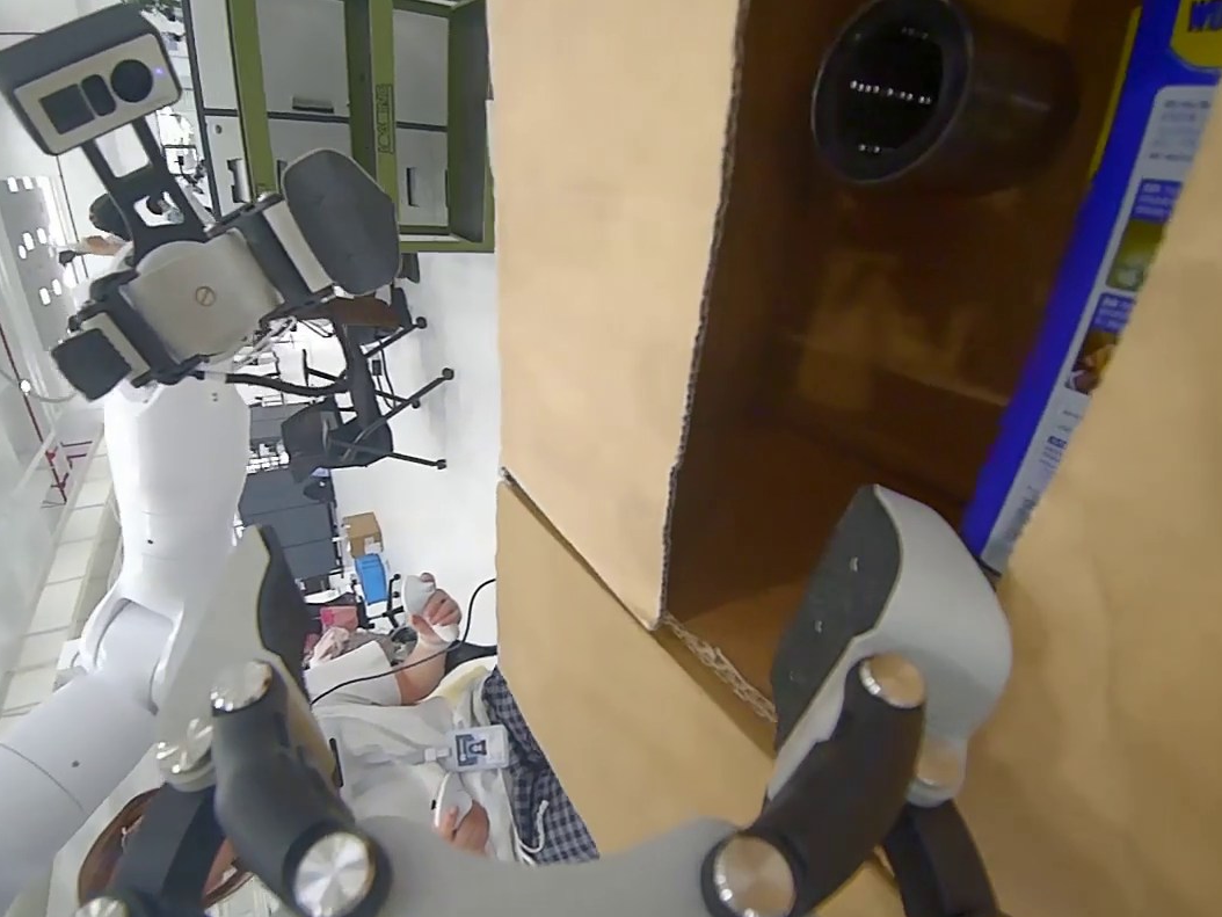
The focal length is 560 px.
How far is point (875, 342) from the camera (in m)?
0.236
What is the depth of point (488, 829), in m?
0.858
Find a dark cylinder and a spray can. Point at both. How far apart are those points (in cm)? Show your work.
Dark cylinder: at (944, 86), depth ~ 13.3 cm
Spray can: at (1104, 261), depth ~ 12.1 cm
Gap in the image plane ~ 5.8 cm
Depth gap = 13.3 - 12.1 = 1.2 cm
Distance = sqrt(gap in the image plane**2 + depth gap**2) = sqrt(5.8**2 + 1.2**2) = 5.9 cm
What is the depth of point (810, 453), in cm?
25.7
